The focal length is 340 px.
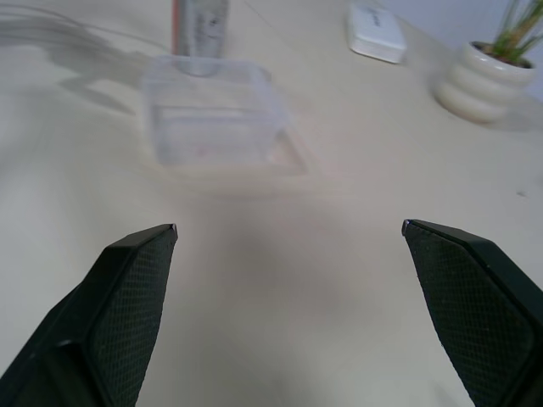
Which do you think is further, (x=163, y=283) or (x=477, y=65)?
(x=477, y=65)

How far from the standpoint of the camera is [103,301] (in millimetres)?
60

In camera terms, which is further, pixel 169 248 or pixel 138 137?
pixel 138 137

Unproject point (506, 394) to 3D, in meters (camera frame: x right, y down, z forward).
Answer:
(0.045, 0.037, 0.061)

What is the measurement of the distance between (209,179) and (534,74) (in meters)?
0.437

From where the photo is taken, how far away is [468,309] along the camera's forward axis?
0.071 metres

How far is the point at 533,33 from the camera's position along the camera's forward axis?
413mm

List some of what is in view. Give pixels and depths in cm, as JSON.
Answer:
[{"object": "box", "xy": [212, 114], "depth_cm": 32.4}]

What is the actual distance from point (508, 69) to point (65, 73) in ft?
1.657

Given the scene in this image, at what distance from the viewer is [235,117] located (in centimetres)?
33.0

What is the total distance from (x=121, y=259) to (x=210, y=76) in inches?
13.68

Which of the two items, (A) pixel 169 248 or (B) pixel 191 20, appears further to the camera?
(B) pixel 191 20

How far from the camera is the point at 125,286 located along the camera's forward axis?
6.7cm

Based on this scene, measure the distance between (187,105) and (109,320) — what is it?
293mm

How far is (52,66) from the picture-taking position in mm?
328

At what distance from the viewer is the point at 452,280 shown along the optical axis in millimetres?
77

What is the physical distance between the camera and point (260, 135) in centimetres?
31.8

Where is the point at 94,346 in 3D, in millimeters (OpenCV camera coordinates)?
(-29, 25, 56)
